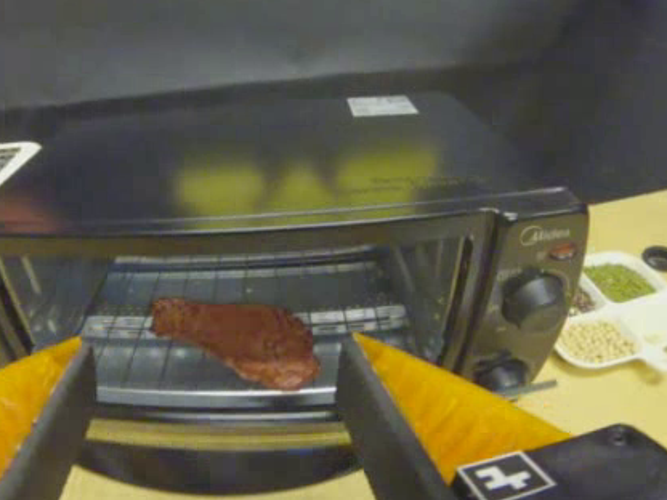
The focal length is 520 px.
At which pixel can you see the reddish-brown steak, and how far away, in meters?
[238, 338], 0.332 meters

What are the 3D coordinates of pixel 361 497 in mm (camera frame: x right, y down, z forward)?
(28, 188, 300)

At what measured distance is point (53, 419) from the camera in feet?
0.336

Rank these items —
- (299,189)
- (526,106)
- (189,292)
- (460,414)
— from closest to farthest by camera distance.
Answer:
1. (460,414)
2. (299,189)
3. (189,292)
4. (526,106)

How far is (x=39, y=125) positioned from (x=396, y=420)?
541 millimetres

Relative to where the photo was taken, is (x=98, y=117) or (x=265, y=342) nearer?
(x=265, y=342)

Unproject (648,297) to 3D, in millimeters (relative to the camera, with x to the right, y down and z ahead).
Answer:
(311, 72, 433)

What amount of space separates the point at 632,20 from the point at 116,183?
0.708 meters

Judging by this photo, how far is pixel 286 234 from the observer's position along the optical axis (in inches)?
8.84

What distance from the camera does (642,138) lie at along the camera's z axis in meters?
0.679

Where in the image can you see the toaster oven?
[276, 234]

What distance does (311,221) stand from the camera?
225mm

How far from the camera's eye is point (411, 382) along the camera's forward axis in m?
0.132

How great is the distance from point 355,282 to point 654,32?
617 millimetres

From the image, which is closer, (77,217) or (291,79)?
(77,217)

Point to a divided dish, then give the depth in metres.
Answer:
[621,308], 0.425 metres

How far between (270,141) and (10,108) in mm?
365

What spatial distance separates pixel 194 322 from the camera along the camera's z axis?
341mm

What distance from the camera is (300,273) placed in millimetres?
443

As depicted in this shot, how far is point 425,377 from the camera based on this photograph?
0.133 metres
